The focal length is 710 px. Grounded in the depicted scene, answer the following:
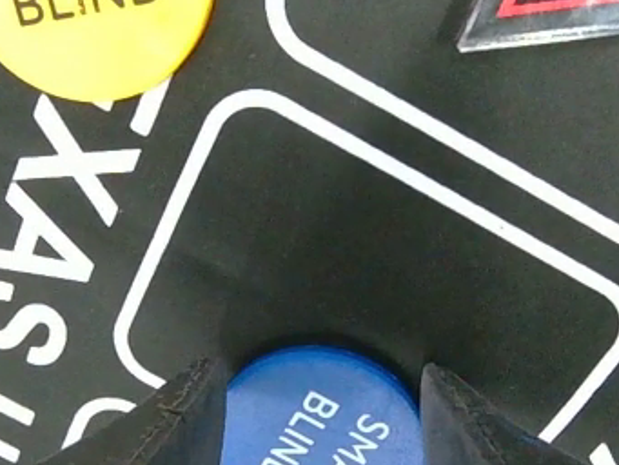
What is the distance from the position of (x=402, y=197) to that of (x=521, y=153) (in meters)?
0.02

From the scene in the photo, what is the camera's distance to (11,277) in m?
0.16

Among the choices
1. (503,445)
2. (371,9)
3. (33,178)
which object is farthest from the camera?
(33,178)

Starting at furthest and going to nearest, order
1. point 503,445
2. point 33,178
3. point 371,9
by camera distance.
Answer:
point 33,178 > point 371,9 > point 503,445

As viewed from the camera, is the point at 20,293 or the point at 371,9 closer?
the point at 371,9

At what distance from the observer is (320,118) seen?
5.28 inches

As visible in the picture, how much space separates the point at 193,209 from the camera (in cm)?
14.4

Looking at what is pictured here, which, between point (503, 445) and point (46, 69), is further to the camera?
point (46, 69)

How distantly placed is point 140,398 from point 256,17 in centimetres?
8.7

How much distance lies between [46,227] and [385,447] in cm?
8.6

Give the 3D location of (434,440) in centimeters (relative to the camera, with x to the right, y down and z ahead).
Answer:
(2.3, 3.9, 12.9)

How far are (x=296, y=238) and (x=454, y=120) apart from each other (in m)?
0.04

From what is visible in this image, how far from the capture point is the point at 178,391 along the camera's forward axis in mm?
123

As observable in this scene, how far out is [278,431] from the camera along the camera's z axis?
6.02 inches

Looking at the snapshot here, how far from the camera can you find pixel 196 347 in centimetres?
15.5

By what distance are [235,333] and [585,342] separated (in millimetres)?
72

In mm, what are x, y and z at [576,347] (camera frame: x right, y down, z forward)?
(54, 23, 141)

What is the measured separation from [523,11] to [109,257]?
93 mm

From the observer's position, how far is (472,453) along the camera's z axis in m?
0.10

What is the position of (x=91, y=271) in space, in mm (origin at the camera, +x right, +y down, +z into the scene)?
(-46, 8, 152)

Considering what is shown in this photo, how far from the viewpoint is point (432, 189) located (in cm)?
13.5

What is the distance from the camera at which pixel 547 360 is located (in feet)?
0.47
